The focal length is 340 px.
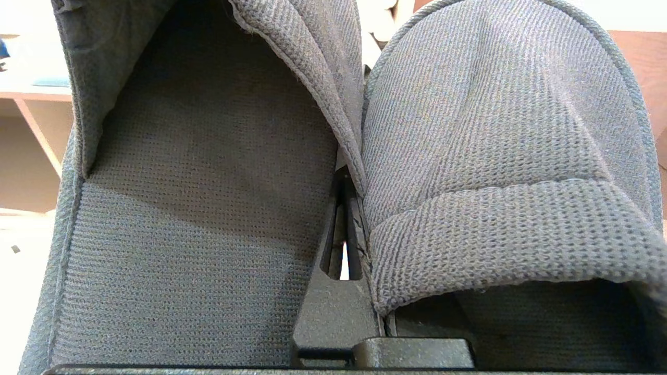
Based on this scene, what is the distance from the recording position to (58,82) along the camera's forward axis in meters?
0.689
